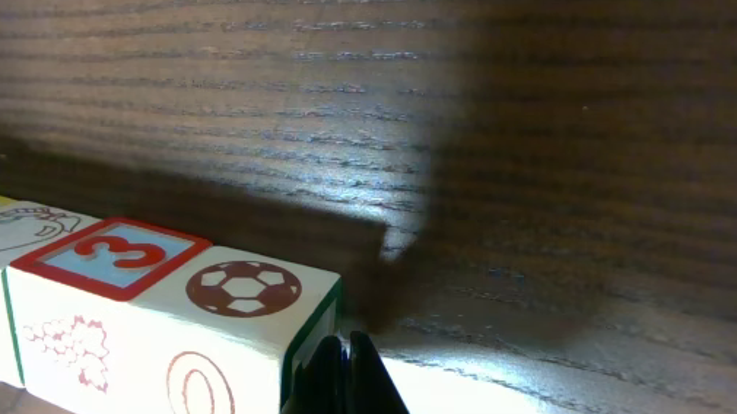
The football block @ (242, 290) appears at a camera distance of 9 cm.
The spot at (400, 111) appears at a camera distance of 9 cm.
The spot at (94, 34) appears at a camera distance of 10 cm.
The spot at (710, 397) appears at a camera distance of 9 cm.
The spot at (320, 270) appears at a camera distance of 10 cm.
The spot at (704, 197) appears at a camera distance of 8 cm.
